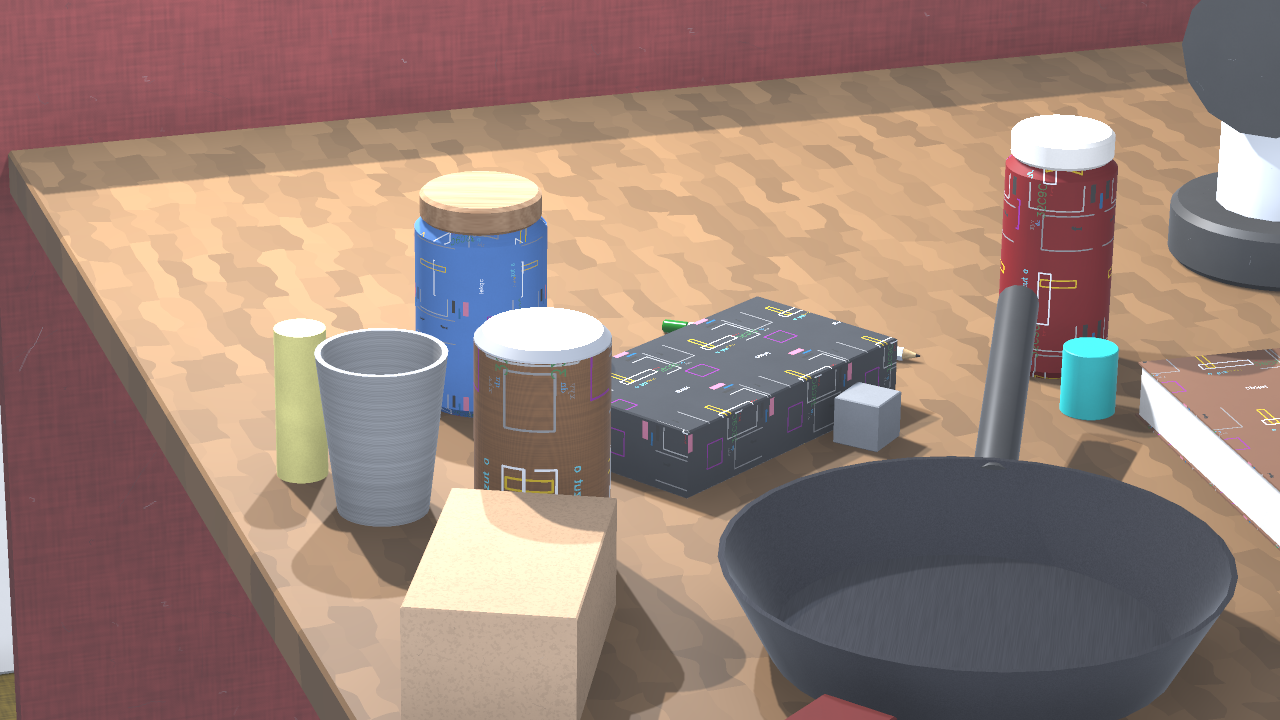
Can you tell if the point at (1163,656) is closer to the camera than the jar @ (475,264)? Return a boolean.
True

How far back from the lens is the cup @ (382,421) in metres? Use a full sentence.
Along the camera's viewing axis, the cup @ (382,421) is 1.89 metres out.

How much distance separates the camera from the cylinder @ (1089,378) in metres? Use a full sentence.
In camera coordinates, the cylinder @ (1089,378) has a depth of 2.05 metres.

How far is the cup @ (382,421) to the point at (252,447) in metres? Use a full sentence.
The 3D distance between the cup @ (382,421) and the point at (252,447) comes to 0.14 metres.

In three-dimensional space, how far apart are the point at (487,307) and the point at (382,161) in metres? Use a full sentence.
The Euclidean distance from the point at (487,307) to the point at (382,161) measures 0.44 metres.

